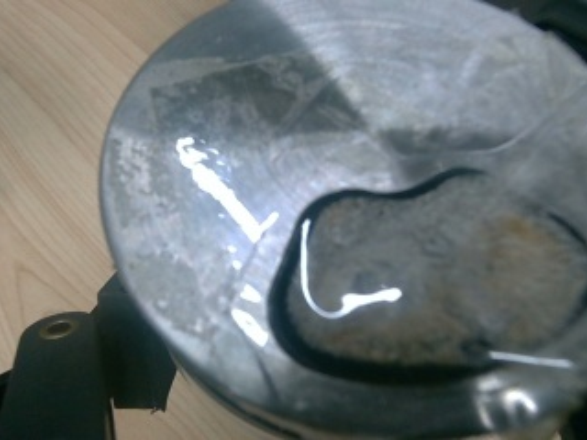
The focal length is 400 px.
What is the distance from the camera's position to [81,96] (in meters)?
0.225

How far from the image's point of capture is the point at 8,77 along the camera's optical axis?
232 millimetres

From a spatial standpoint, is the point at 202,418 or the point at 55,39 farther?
the point at 55,39

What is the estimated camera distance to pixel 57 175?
0.197 meters

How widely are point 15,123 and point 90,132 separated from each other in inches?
1.75

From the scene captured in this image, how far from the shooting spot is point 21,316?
16.0 centimetres

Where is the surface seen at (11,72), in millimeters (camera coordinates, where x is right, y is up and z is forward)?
(-171, 90, 235)

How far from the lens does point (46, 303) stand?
0.163 m

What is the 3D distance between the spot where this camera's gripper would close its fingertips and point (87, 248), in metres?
0.117

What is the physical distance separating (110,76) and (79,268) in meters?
0.125

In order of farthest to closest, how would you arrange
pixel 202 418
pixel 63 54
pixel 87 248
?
pixel 63 54 → pixel 87 248 → pixel 202 418

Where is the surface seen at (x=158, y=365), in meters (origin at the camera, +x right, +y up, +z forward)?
(-0.025, -0.027, 0.074)

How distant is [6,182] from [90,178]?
0.043m

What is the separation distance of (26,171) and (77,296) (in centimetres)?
7.9

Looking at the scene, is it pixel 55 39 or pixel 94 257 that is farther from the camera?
pixel 55 39

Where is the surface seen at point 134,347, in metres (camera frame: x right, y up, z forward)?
(-0.030, -0.024, 0.073)

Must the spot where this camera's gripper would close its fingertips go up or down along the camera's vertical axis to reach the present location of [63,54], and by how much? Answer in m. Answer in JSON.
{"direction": "up", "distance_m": 0.111}

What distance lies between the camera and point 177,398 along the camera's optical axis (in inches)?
5.73

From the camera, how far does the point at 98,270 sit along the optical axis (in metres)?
0.171

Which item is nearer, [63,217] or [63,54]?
[63,217]

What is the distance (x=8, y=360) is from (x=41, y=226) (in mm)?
60

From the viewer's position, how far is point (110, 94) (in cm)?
22.6

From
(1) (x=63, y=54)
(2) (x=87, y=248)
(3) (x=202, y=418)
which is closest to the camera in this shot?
(3) (x=202, y=418)

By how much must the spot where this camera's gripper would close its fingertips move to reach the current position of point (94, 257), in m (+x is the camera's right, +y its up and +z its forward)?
(-0.094, -0.010, 0.061)

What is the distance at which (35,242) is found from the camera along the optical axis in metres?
0.177

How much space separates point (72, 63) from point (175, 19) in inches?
2.82
